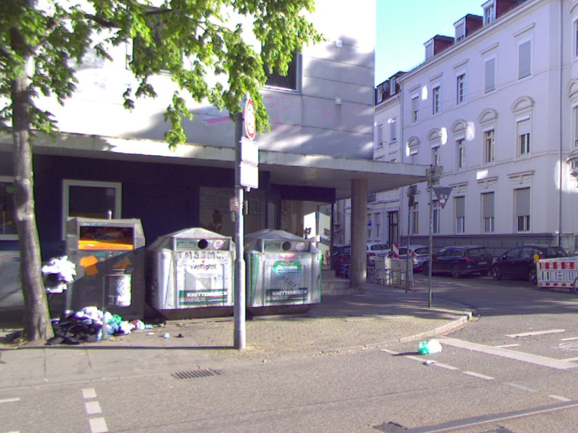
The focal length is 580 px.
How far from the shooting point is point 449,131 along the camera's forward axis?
1367 inches

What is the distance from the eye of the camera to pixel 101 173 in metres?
13.9

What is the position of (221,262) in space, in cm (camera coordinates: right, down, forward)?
(-118, 81, 1076)

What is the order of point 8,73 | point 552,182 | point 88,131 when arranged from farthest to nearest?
1. point 552,182
2. point 88,131
3. point 8,73

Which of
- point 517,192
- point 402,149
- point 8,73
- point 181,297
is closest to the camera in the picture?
point 8,73

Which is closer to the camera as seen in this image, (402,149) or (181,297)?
(181,297)

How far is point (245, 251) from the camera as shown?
10857 mm

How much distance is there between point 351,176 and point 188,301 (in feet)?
23.8

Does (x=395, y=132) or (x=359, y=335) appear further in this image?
(x=395, y=132)

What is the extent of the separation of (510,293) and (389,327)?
26.3 feet

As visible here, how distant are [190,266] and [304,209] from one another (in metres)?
10.8

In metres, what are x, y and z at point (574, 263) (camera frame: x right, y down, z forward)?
(9.93, 1.54, 18.89)

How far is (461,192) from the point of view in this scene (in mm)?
32786

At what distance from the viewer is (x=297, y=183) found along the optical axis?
18726mm

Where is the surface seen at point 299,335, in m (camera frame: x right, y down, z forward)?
(0.19, 1.84, 9.27)

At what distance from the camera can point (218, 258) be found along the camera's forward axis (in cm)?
1067

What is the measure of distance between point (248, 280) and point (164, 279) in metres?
1.49

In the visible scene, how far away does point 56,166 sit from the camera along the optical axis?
13.6m

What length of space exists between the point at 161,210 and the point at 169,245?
4.14 metres

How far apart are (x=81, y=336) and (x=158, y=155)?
561 cm

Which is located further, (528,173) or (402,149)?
(402,149)

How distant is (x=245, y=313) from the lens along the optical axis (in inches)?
441

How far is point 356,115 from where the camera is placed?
16.3 meters
